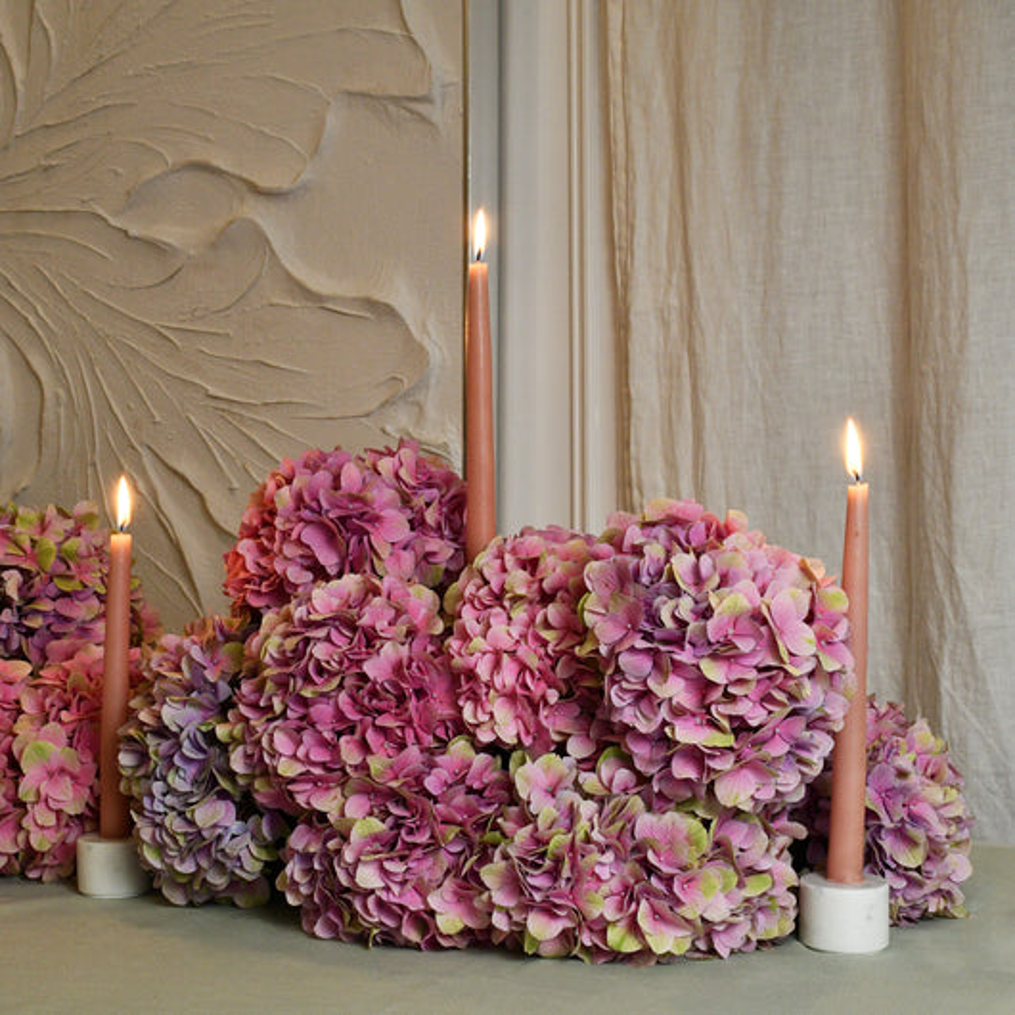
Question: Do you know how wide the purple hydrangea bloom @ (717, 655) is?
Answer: 0.2 m

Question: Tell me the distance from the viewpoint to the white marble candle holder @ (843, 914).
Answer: Somewhere near 1.3 m.

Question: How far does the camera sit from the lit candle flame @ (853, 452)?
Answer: The lit candle flame @ (853, 452) sits about 1.3 m away.

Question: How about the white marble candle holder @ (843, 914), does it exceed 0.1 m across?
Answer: Nope.

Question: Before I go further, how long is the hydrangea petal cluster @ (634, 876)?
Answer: It measures roughly 0.2 m.

